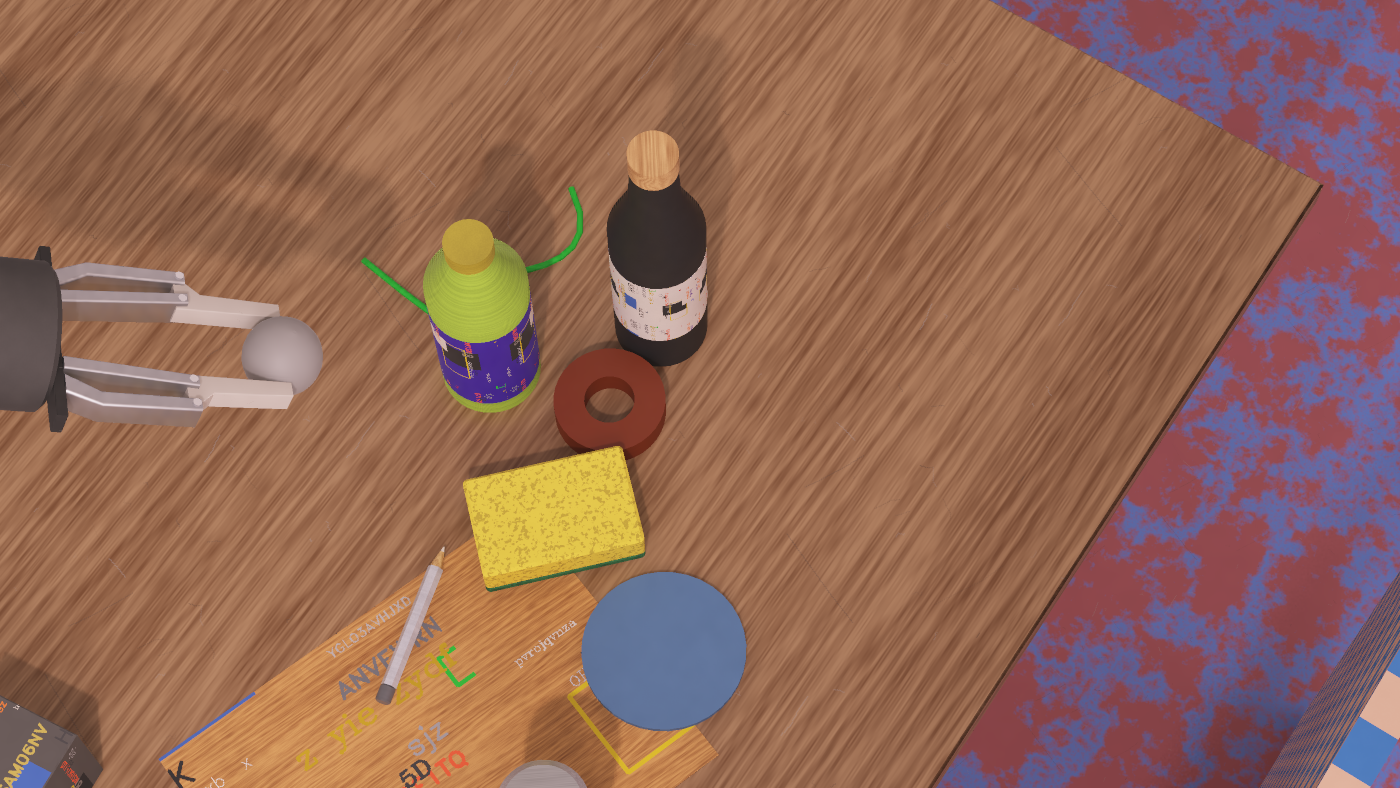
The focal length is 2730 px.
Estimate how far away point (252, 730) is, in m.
1.660
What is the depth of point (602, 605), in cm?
168.6
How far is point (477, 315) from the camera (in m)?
1.622
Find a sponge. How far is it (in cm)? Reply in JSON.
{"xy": [554, 518], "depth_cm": 168.1}
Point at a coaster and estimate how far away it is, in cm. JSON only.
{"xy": [663, 651], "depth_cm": 167.4}
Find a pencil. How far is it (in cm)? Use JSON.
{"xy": [410, 630], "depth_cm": 167.5}
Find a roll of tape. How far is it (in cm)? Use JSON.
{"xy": [606, 376], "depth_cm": 173.2}
